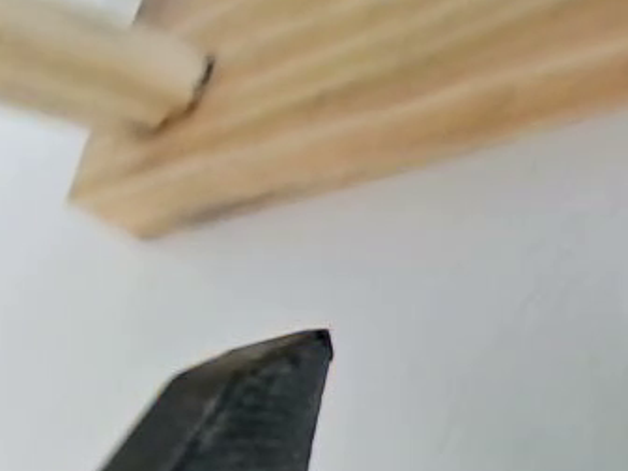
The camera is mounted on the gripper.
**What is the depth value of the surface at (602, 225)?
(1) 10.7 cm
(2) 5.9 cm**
(1)

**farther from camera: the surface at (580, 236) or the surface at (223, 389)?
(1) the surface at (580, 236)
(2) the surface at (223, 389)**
(1)

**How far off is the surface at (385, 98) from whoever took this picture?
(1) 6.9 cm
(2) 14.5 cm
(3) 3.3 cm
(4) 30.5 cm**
(2)

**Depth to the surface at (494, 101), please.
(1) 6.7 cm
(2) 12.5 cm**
(2)

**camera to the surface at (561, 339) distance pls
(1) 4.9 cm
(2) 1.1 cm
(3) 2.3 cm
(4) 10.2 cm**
(4)

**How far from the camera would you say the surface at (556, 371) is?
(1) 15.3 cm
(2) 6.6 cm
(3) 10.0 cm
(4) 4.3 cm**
(3)

